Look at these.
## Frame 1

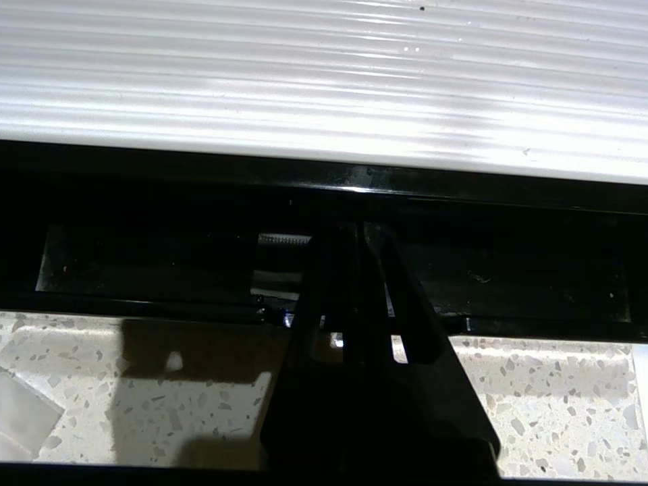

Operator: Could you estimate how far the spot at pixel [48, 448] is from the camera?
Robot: 13.6 centimeters, roughly.
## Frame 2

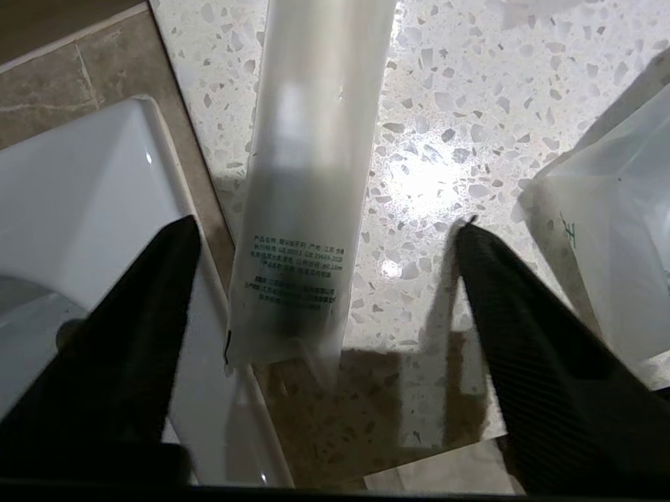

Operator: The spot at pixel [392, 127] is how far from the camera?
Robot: Roughly 13.0 centimeters.
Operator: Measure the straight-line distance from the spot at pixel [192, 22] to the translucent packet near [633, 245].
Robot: Close to 12.9 centimeters.
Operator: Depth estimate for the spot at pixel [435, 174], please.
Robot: It's roughly 13.1 centimeters from the lens.
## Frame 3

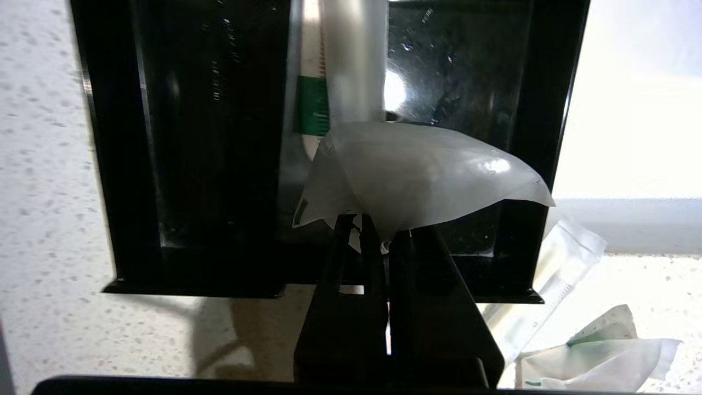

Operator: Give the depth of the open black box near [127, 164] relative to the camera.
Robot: I'd estimate 17.0 centimeters.
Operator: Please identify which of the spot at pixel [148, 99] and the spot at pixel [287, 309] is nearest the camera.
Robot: That's the spot at pixel [148, 99].
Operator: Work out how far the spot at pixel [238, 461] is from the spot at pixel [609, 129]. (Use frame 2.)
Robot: Approximately 38.2 centimeters.
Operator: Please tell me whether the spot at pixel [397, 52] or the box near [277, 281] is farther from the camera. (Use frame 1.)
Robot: Probably the box near [277, 281].
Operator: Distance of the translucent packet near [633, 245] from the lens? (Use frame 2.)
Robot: It's 11.5 centimeters away.
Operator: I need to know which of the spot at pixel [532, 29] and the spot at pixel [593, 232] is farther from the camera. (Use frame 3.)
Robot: Farther: the spot at pixel [593, 232]
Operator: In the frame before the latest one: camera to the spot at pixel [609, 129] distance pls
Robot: Depth: 13.1 centimeters.
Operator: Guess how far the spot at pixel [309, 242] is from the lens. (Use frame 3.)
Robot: Approximately 19.9 centimeters.
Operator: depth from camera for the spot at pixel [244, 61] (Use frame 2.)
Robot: Around 12.8 centimeters.
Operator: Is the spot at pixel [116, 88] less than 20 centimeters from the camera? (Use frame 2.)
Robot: no
